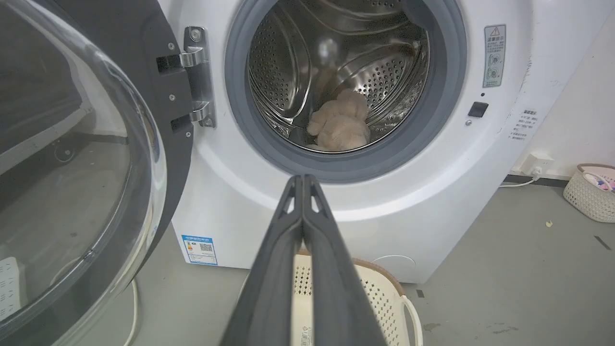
i need the depth for pixel (154, 290)
A) 10.3 inches
B) 92.8 inches
C) 44.6 inches
D) 21.5 inches
D

Estimate the distance from the camera to pixel (63, 207).
A) 18.8 inches
B) 13.2 inches
C) 9.2 inches
D) 26.9 inches
C

Taking depth into account, what's the distance between pixel (390, 235) and pixel (63, 207)?
A) 11.0 inches
B) 6.2 inches
C) 19.8 inches
C

Which of pixel (529, 31) or pixel (390, 235) is the shorter distance from the camera?
A) pixel (529, 31)
B) pixel (390, 235)
A

How far from pixel (154, 290) is pixel (529, 31)?
A) 32.5 inches
B) 58.5 inches
A

Which one is farther, camera-wise: pixel (203, 284) or pixel (454, 62)?
A) pixel (203, 284)
B) pixel (454, 62)
A

What's the range from the camera to pixel (207, 284)?
A) 22.4 inches
B) 38.4 inches
C) 13.1 inches
D) 65.8 inches
A

